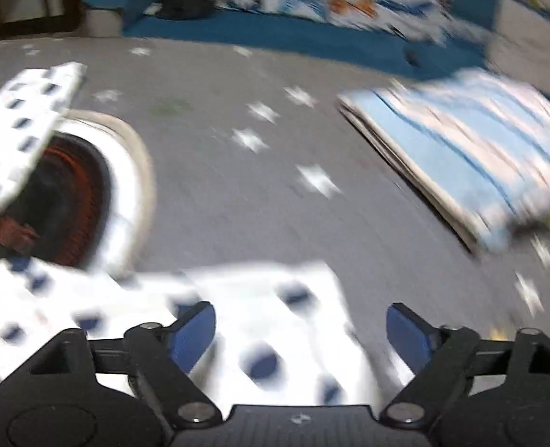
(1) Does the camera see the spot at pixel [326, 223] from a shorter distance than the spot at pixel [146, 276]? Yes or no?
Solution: No
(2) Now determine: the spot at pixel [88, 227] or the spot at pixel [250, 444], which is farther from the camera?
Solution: Between the spot at pixel [250, 444] and the spot at pixel [88, 227], the one that lies farther from the camera is the spot at pixel [88, 227].
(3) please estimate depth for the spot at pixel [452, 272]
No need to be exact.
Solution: The camera sees the spot at pixel [452, 272] at a depth of 228 mm.
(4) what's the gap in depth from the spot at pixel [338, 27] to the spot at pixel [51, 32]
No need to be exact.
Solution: The extra depth of the spot at pixel [51, 32] over the spot at pixel [338, 27] is 797 mm.
